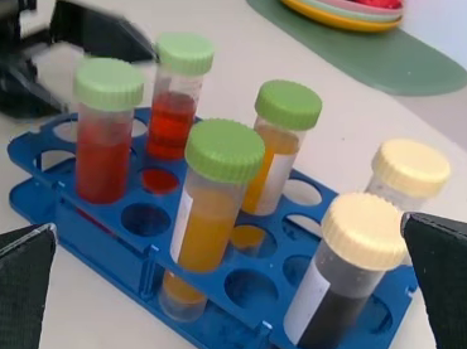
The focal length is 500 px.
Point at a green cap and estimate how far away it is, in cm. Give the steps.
Pixel: (224, 150)
Edges: (187, 142), (262, 160)
Span in pixels = √((262 - 187)² + (160 - 142)²) = 77 px
True span ≈ 3.2 cm
Depth = focal length × true span / span in pixels = 500 × 3.2 / 77 = 20.8 cm
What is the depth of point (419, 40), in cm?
72.4
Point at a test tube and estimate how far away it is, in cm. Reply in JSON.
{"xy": [109, 87], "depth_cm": 22.8}
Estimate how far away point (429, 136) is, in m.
0.50
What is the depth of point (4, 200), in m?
0.32
